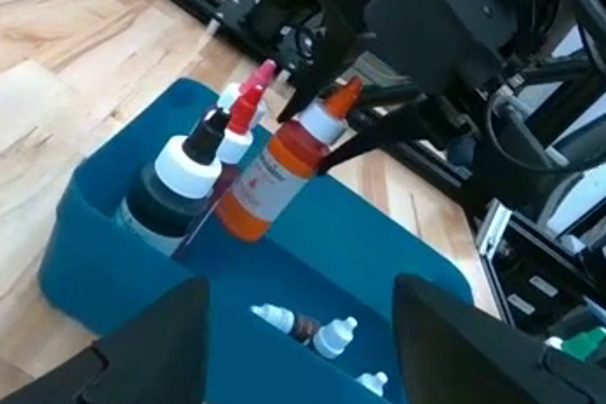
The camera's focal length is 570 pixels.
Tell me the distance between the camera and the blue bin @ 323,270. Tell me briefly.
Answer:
Around 17 inches.
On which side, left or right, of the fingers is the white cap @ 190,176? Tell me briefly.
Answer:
I'm going with left.
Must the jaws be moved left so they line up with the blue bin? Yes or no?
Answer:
No
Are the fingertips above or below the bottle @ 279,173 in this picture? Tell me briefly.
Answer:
The fingertips appear below the bottle @ 279,173 in the picture.
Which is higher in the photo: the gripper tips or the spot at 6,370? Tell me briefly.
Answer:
The gripper tips are higher in the photo.
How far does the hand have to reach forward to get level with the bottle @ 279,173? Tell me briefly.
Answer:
Something like 9 inches.
